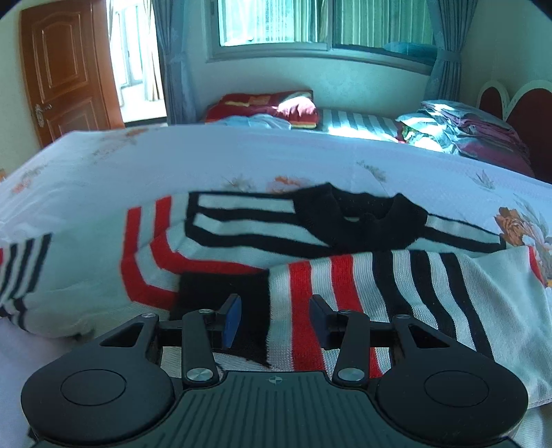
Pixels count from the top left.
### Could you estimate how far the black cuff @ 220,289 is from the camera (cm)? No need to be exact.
20 cm

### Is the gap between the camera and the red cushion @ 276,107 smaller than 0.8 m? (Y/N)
N

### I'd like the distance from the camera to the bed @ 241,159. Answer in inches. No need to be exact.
15 in

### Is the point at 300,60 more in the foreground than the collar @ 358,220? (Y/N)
N

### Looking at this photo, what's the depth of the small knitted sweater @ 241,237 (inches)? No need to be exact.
10 in

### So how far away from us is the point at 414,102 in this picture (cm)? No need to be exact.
144 cm

